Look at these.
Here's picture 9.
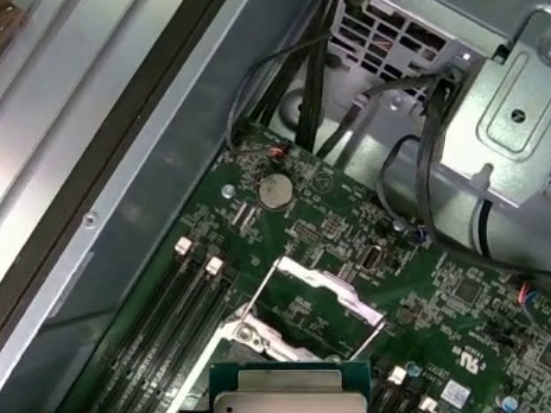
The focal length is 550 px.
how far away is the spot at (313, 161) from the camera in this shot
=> around 32.6 centimetres
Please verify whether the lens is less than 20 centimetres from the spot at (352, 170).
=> no
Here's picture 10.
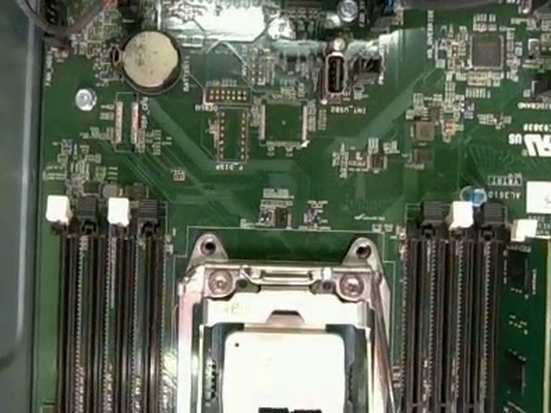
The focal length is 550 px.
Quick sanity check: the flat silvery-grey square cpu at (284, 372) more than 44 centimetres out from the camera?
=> no
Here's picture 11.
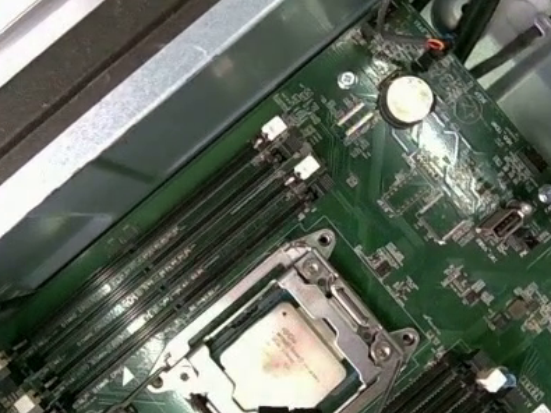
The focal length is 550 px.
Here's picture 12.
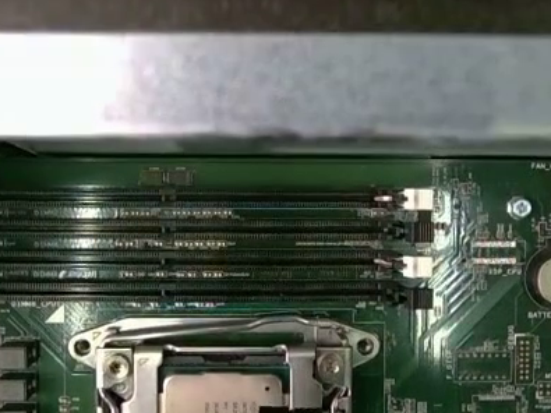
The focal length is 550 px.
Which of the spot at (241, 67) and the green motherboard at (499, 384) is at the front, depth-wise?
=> the spot at (241, 67)
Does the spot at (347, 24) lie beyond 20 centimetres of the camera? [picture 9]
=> yes
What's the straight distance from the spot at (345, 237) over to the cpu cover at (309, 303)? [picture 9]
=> around 4.3 centimetres
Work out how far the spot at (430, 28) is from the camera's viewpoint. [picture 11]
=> around 24.3 centimetres
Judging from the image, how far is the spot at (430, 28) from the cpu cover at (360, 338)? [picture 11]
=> around 13.7 centimetres
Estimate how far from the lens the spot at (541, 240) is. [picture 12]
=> around 19.1 centimetres
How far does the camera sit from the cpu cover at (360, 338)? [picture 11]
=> around 23.3 centimetres
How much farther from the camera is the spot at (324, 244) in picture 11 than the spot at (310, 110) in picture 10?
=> 3.8 centimetres
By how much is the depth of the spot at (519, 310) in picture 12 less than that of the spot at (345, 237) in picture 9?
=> 13.0 centimetres
